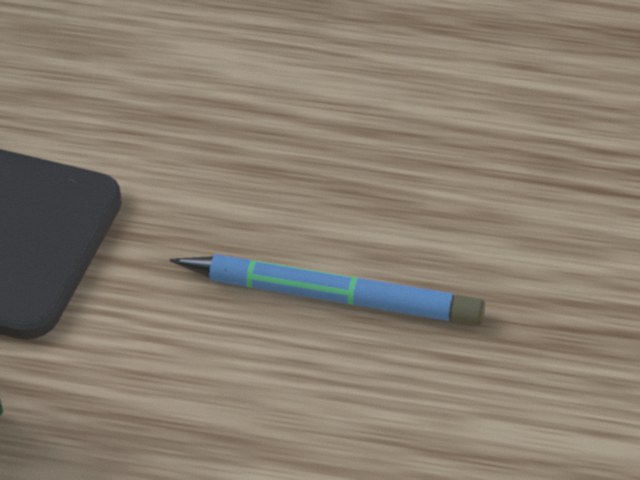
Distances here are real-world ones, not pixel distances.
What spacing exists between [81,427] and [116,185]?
0.100 meters

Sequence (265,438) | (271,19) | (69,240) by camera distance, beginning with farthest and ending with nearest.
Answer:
(271,19) → (69,240) → (265,438)

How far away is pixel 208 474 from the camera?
0.704 meters

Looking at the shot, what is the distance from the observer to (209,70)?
0.827 metres

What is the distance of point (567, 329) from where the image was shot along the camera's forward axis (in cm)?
73.9

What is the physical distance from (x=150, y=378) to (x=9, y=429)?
0.049m

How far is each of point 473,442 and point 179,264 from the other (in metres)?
0.121

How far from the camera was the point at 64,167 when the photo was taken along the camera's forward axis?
30.87 inches

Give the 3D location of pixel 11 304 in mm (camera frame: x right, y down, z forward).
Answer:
(-103, 21, 743)

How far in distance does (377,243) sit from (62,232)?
0.354ft

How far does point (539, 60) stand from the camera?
2.705ft

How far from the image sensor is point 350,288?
0.742m

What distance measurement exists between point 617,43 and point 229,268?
182 mm

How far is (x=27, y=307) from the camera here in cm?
74.2

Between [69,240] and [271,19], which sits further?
[271,19]

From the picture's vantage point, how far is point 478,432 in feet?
2.334

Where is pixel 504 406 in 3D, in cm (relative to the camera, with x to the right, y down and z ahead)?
(5.9, 5.4, 71.8)

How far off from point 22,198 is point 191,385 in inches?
3.90

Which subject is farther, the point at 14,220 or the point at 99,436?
the point at 14,220

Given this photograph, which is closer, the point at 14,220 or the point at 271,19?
the point at 14,220

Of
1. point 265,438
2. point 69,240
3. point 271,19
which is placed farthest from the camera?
point 271,19

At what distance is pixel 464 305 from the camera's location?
735 millimetres

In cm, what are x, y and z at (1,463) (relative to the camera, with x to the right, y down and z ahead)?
(-10.1, 7.1, 70.9)
